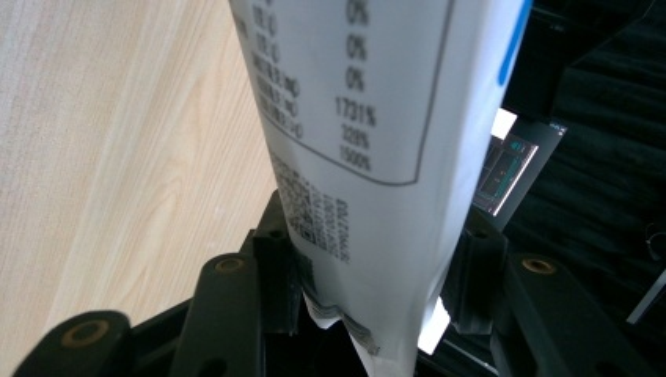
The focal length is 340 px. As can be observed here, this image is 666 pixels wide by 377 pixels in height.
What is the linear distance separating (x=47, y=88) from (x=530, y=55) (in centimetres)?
156.2

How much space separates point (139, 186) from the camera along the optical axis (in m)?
0.221

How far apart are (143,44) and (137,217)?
4.59 inches

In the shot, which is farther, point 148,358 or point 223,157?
point 223,157

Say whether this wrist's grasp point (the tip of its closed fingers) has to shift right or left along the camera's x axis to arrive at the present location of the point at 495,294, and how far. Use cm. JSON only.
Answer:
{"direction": "right", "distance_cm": 2.8}

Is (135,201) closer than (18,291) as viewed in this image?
No

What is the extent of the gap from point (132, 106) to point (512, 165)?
1.532 metres

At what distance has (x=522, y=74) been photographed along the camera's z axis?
134.7 centimetres

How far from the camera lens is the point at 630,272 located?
176.5 centimetres

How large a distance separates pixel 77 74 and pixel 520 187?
5.261 ft

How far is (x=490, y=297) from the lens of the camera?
3.10 inches

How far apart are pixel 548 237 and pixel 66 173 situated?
6.960ft

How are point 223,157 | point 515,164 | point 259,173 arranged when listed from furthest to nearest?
point 515,164
point 259,173
point 223,157

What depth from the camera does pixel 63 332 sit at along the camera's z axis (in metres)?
0.054

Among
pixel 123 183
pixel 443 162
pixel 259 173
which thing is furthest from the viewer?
pixel 259 173

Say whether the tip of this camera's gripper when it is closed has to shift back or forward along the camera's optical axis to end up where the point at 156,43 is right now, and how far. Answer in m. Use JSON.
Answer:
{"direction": "forward", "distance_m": 0.070}

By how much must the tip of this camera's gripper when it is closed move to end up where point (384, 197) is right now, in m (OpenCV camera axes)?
(-0.001, -0.005, -0.058)

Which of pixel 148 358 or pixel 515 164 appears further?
pixel 515 164

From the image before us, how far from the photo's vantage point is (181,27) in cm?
19.1

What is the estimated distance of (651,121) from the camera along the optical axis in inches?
61.33

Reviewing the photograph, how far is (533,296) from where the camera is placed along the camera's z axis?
0.199ft

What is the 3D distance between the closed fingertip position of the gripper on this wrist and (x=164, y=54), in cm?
15.3

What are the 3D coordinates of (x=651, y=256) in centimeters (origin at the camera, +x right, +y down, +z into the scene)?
(160.8, 34.8, 171.4)

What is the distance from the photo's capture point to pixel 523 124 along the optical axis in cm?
138.3

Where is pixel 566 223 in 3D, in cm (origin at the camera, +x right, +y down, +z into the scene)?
(123.1, 18.9, 178.5)

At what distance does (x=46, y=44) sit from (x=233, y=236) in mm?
274

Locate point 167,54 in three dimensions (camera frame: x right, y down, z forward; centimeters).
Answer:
(-9.3, -7.6, 19.2)
